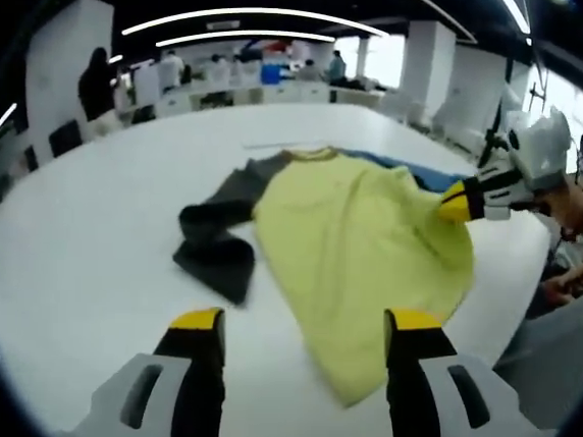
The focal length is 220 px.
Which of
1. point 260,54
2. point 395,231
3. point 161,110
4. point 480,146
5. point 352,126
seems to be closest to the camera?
point 395,231

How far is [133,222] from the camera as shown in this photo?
270 millimetres

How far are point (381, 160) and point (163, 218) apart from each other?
452mm

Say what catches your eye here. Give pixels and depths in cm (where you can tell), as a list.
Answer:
- grey sleeve (218,241): 22.0 cm
- white table (81,235)

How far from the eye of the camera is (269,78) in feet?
6.787

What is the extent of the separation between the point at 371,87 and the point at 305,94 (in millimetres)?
2149

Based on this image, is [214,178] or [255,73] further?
[255,73]

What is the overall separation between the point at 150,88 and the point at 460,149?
520.3cm

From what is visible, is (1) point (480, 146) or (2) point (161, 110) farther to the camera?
(2) point (161, 110)

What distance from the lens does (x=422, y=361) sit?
2.27 inches

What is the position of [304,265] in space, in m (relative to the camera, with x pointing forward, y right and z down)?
(0.228, 0.013, 0.050)

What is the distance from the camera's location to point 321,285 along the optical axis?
208mm

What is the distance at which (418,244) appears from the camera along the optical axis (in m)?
0.253

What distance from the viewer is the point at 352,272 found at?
220 mm

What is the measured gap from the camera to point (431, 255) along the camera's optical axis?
23.8 centimetres

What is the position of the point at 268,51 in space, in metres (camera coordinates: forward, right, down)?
(4.756, -0.715, -4.711)

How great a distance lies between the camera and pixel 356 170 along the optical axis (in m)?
0.403

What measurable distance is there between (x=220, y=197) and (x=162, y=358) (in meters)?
0.269
